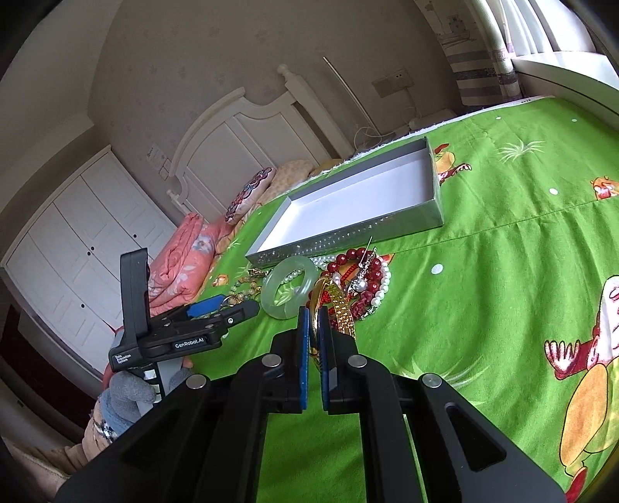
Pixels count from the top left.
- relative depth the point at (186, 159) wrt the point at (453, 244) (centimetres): 126.6
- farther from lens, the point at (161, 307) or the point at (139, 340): point at (161, 307)
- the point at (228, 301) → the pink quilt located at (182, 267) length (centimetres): 95.2
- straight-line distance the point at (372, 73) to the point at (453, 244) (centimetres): 101.5
